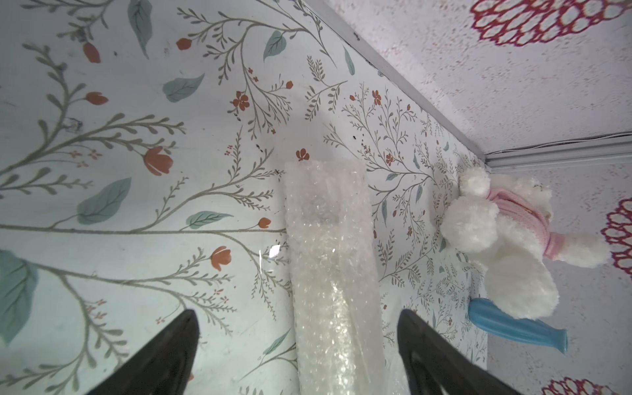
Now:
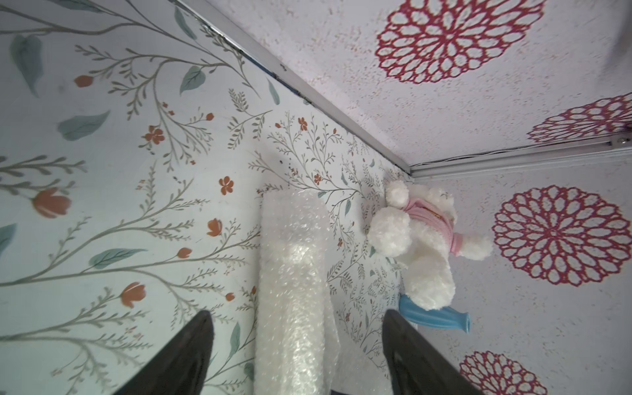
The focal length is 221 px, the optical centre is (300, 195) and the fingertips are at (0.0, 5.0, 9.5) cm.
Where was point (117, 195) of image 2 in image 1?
[209, 158]
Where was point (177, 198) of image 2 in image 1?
[259, 167]
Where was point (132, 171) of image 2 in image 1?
[221, 136]
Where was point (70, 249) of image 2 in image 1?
[172, 206]
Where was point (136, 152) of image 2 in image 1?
[225, 117]
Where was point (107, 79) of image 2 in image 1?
[203, 43]
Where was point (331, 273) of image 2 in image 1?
[399, 263]
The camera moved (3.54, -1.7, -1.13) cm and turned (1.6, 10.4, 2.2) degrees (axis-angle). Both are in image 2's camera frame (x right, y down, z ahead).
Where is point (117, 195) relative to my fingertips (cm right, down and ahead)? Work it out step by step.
In image 1: (209, 158)
Lens distortion: small
Without the rotation = (209, 158) rotated by (-1.6, -10.4, -2.2) degrees = (157, 166)
Parallax in x = 157 − 117 = 40 px
Pixels from centre = 157 − 300 = -143 px
Depth = (focal length × move right − pixels from centre × move ahead) ÷ parallax = (221 × 3.54 − (-143) × (-1.13)) ÷ 40 = (782.34 − 161.59) ÷ 40 = 620.75 ÷ 40 = 15.5 cm
Right of the camera = (x − centre x) × depth ÷ focal length = (117 − 300) × 15.5 ÷ 221 = -12.8 cm
Down from the camera = (y − centre y) × depth ÷ focal length = (195 − 195) × 15.5 ÷ 221 = 0.0 cm
From the fingertips = (right, down, depth) − fingertips = (-12.8, 0.0, 15.5) − (0.0, 5.0, 9.5) = (-12.8, -5.0, 6.0) cm
Between the fingers? no
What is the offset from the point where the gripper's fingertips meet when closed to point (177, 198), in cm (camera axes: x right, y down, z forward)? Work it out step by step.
In image 1: (259, 167)
Lens distortion: small
Without the rotation = (259, 167) rotated by (-1.6, -10.4, -2.2) degrees = (215, 174)
Parallax in x = 215 − 177 = 38 px
Pixels from centre = 215 − 300 = -85 px
Depth = (focal length × move right − pixels from centre × move ahead) ÷ parallax = (221 × 3.54 − (-85) × (-1.13)) ÷ 38 = (782.34 − 96.05) ÷ 38 = 686.29 ÷ 38 = 18.1 cm
Right of the camera = (x − centre x) × depth ÷ focal length = (177 − 300) × 18.1 ÷ 221 = -10.1 cm
Down from the camera = (y − centre y) × depth ÷ focal length = (198 − 195) × 18.1 ÷ 221 = 0.2 cm
From the fingertips = (right, down, depth) − fingertips = (-10.1, 0.2, 18.1) − (0.0, 5.0, 9.5) = (-10.1, -4.8, 8.6) cm
Between the fingers? no
